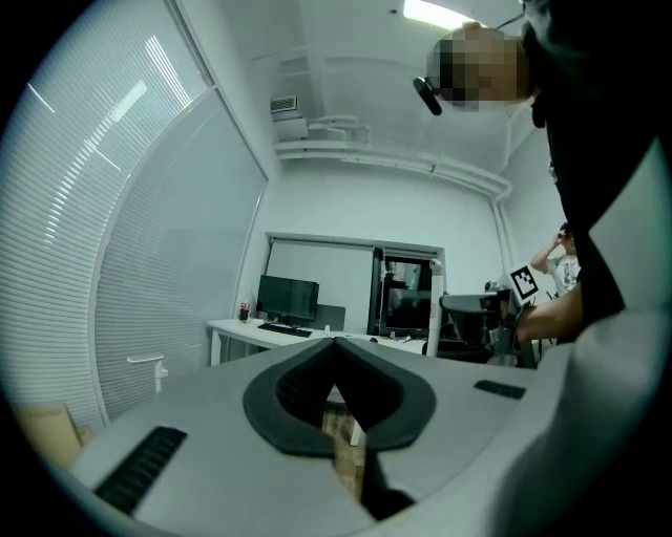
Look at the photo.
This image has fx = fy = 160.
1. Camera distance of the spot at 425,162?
Maybe 165.1 centimeters.
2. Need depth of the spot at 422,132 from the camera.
The depth is 157.5 centimeters.
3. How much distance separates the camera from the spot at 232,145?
Approximately 101.2 centimeters.
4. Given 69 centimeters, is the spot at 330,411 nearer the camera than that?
nope
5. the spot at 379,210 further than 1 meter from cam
yep
